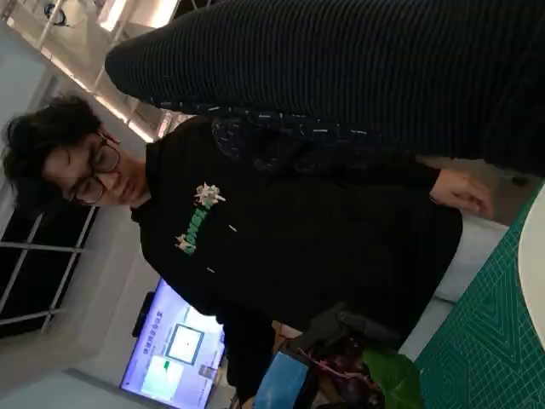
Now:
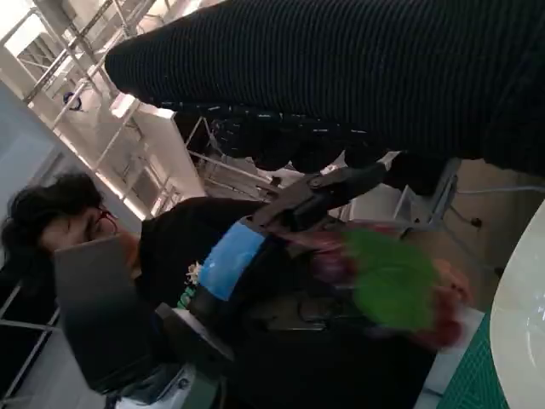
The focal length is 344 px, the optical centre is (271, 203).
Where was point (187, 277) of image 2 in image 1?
[196, 198]
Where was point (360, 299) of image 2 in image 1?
moved
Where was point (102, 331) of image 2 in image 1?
moved
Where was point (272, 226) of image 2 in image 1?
moved
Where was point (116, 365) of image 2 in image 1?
moved
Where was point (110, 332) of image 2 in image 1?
moved
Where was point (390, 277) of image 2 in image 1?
moved
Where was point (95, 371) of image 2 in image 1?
moved
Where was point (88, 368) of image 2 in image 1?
moved
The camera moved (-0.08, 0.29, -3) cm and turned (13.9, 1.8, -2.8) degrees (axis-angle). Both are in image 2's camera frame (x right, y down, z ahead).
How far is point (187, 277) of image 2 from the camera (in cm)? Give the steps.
In image 1: (196, 198)
Lens distortion: small
Corrected for the turn = (196, 198) rotated by (-13.9, -1.8, 2.8) degrees = (181, 279)
Disparity in x = 181 - 187 = -6 px, too small to triangulate
Depth by eye ≈ 56.8 cm
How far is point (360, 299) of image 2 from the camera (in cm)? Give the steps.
In image 1: it moved, so can't triangulate
Depth by eye ≈ 20.7 cm
